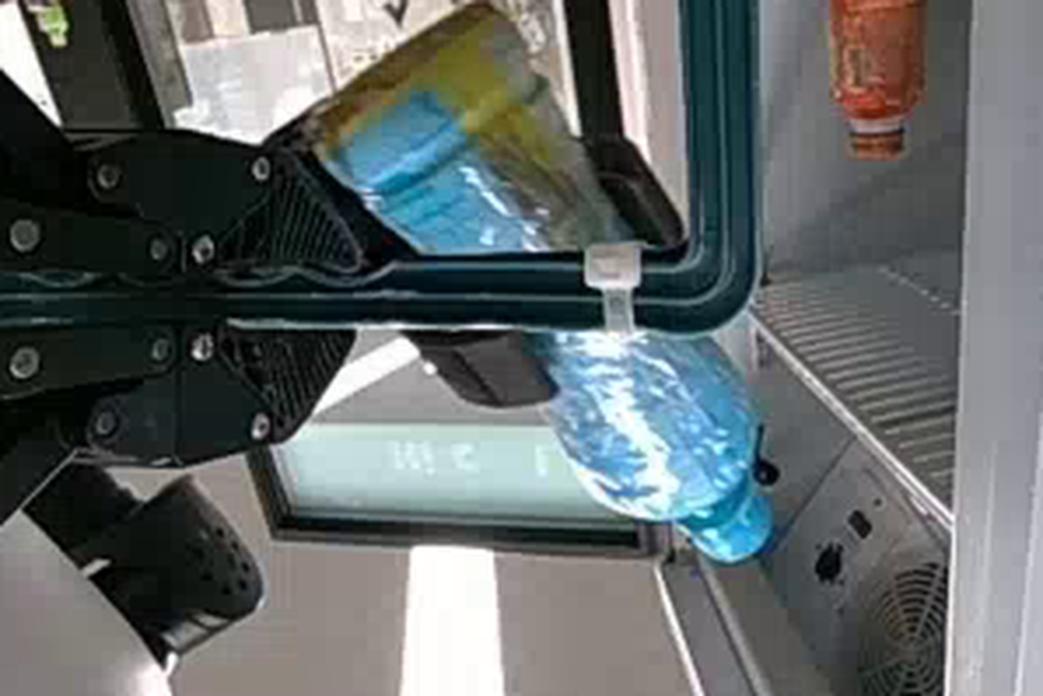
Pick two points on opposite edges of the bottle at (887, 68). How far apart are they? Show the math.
True span ≈ 5.9 cm
Edges: (834, 68), (922, 68)
Apparent span = 922 − 834 = 88 px
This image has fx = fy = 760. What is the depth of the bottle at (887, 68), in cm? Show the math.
Depth = focal length × true span ÷ apparent span = 760 × 5.9 ÷ 88 = 51.0 cm
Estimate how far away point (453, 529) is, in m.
0.946
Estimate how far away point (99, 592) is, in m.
0.433
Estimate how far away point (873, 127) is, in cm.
55.0
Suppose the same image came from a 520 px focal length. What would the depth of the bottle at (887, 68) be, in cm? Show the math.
Depth = focal length × true span ÷ apparent span = 520 × 5.9 ÷ 88 = 34.9 cm
